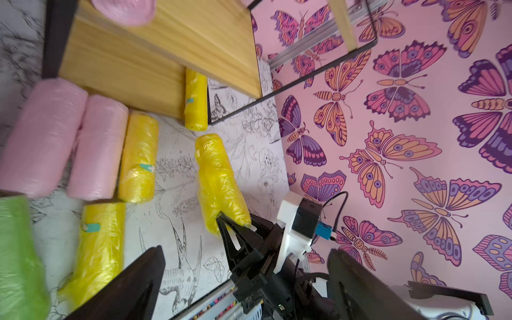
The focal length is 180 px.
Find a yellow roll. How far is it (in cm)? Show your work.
Location: (141, 140)
Edges: (135, 202), (142, 113)
Span in pixels = sqrt((142 - 135)^2 + (202 - 113)^2) = 89 px
True span ≈ 13.7 cm
Depth = focal length * true span / span in pixels = 180 * 13.7 / 89 = 27.7 cm
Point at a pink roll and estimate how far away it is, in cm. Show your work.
Location: (93, 178)
Edges: (88, 200), (109, 98)
Span in pixels = sqrt((109 - 88)^2 + (200 - 98)^2) = 104 px
True span ≈ 13.9 cm
Depth = focal length * true span / span in pixels = 180 * 13.9 / 104 = 24.1 cm
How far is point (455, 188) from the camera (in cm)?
49.9
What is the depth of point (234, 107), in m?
0.577
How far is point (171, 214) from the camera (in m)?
0.357
